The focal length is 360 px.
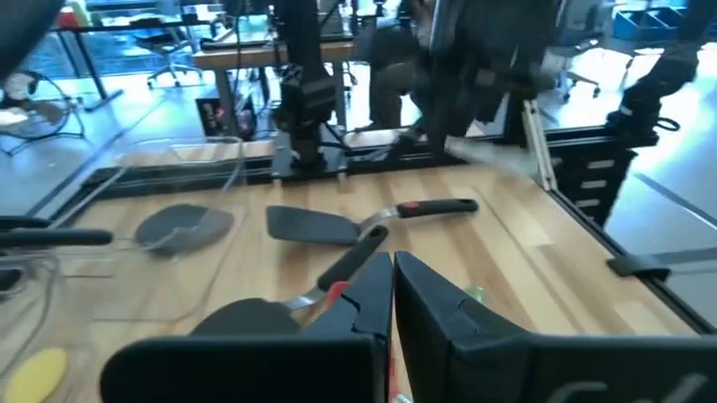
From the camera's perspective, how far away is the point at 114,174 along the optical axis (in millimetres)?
630

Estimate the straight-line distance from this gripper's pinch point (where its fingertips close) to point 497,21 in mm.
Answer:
229

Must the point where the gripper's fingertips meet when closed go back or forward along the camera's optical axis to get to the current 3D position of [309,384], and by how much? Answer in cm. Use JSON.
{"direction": "back", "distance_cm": 7.3}

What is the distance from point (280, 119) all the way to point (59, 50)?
175.53 inches

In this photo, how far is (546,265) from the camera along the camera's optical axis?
0.421 metres

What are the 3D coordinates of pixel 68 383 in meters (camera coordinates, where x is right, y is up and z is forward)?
(-0.263, -0.161, 0.324)

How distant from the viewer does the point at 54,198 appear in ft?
7.464

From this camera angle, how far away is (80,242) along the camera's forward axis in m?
0.372

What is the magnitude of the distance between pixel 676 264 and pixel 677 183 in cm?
84.4

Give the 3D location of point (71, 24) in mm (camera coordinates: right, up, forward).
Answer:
(-2722, 1703, 3372)

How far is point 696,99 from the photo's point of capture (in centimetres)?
323.3

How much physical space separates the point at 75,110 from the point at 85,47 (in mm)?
835

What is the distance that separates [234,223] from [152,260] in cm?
11.3

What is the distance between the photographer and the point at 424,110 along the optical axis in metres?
0.324

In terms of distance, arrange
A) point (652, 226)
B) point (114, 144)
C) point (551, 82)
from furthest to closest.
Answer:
1. point (114, 144)
2. point (652, 226)
3. point (551, 82)

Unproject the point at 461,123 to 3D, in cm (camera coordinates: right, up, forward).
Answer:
(8.7, 7.1, 31.5)

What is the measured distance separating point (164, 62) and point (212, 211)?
4163mm

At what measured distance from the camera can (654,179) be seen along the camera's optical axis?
2152 mm

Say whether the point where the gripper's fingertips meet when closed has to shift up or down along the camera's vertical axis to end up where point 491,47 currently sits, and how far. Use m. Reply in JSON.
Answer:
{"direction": "up", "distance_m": 0.138}

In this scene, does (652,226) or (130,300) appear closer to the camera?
(130,300)

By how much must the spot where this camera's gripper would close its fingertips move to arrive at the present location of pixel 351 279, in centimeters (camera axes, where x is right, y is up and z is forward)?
(-2.1, -6.5, 30.3)

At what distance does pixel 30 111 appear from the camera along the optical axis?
2.968 m

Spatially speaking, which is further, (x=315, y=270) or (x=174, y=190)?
(x=174, y=190)

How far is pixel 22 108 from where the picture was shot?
2.928m

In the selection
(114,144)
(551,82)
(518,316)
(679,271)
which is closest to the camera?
(551,82)

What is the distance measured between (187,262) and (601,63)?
421.0 centimetres
